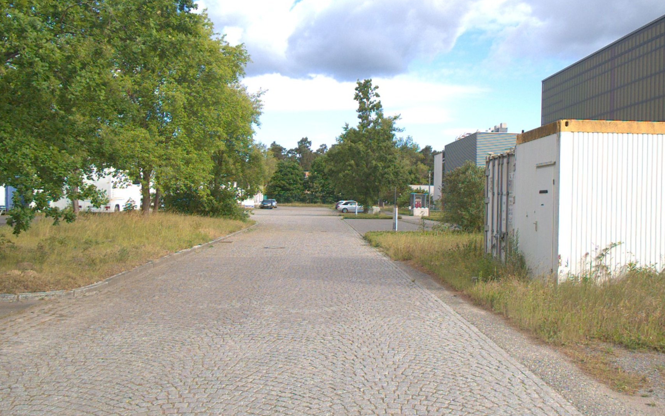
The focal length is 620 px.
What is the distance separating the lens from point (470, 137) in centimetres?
6957

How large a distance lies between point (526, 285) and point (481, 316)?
1209mm

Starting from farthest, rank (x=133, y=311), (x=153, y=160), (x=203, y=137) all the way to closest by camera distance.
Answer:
(x=203, y=137)
(x=153, y=160)
(x=133, y=311)

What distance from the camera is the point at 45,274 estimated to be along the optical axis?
10.7 m

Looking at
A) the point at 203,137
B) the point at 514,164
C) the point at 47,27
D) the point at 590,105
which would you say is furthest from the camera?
the point at 590,105

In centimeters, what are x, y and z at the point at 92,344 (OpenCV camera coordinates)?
(-253, 137, 664)

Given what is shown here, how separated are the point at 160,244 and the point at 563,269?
36.6ft

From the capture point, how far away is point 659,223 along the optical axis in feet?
33.5

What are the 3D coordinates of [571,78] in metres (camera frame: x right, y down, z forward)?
(16.11, -8.29, 41.69)

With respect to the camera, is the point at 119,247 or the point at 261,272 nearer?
the point at 261,272

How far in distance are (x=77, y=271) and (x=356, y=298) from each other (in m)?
5.33

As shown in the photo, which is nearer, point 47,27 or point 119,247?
point 47,27

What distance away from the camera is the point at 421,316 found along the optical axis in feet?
26.9

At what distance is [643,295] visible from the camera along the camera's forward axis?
795 cm

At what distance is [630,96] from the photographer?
111ft

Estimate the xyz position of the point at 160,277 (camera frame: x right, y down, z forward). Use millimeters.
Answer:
(-3440, 1324, 12542)

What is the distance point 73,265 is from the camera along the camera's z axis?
1196cm

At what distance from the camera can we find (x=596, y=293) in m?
8.23

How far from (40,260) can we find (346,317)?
6879 millimetres

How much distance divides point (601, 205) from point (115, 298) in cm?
798

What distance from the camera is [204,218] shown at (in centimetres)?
2982

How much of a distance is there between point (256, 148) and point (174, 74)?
975cm

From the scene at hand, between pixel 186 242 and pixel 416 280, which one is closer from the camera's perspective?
pixel 416 280
